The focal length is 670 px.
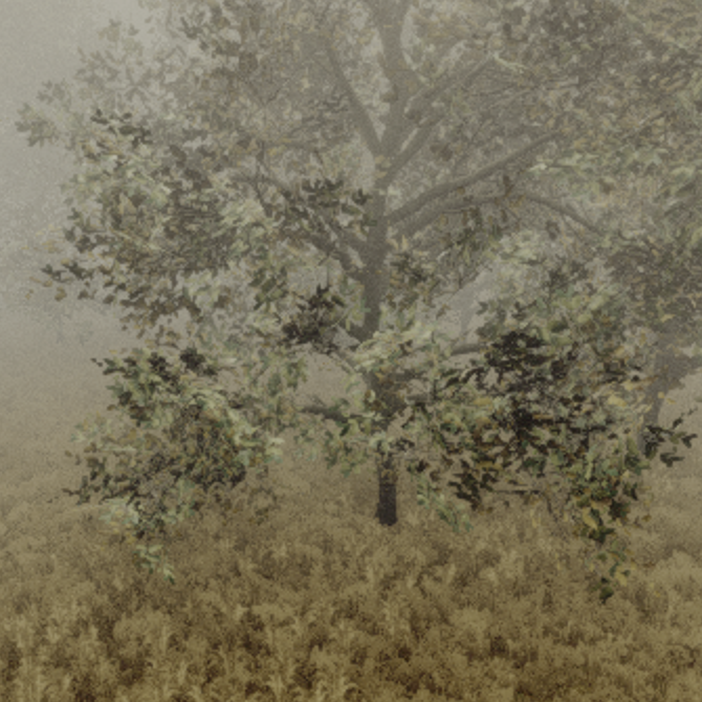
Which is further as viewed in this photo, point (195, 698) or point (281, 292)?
point (281, 292)

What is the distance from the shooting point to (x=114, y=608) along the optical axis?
30.5 feet

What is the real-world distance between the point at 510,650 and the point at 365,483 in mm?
5930

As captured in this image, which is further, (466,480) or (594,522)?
(466,480)

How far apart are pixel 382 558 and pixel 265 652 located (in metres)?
3.00

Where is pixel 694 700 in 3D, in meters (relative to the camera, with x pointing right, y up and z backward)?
(3.58, -3.71, -7.16)

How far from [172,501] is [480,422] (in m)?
8.51

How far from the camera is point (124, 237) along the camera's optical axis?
8384mm

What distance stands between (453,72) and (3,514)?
12275 mm

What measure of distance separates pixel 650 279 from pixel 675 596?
4.37 meters

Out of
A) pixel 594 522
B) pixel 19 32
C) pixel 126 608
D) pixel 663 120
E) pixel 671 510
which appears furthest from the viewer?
pixel 19 32

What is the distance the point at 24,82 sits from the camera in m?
27.4

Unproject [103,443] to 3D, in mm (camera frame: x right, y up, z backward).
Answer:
(-3727, -1403, -9644)

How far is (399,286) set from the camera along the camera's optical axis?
8.82m

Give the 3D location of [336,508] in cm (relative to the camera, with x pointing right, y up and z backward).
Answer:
(-33, -305, -1268)

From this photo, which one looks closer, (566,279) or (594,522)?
(594,522)

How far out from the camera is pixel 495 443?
7841 millimetres

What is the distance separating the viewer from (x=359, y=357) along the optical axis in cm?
793

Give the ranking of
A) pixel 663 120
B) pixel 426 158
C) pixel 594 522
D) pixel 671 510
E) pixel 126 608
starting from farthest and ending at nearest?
pixel 426 158, pixel 671 510, pixel 126 608, pixel 663 120, pixel 594 522

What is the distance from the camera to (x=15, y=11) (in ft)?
88.7

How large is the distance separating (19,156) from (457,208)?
1120 inches

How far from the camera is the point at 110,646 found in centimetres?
879

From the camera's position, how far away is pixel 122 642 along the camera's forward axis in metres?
8.63
